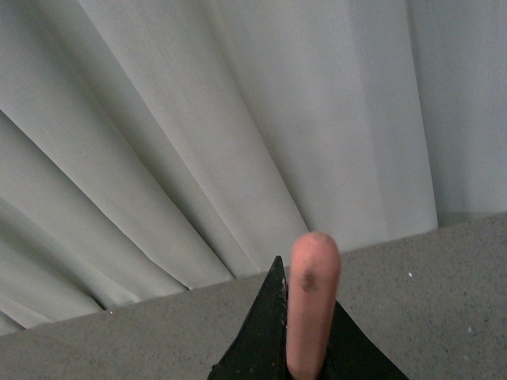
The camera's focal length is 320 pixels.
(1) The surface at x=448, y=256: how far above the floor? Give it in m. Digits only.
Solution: 0.000
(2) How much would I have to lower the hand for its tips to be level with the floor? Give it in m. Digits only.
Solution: 0.305
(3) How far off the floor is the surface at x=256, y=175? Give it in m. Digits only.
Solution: 0.183
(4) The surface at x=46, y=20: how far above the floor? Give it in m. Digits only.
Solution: 0.399
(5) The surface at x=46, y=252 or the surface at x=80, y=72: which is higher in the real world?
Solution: surface at x=80, y=72
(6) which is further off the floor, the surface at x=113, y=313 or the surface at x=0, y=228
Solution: surface at x=0, y=228
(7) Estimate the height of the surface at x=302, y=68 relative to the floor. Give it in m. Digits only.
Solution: 0.274
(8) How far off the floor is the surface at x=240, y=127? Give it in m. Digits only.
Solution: 0.244
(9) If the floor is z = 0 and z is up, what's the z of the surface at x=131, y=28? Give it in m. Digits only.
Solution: 0.366
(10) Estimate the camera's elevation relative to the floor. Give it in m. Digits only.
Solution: 0.384
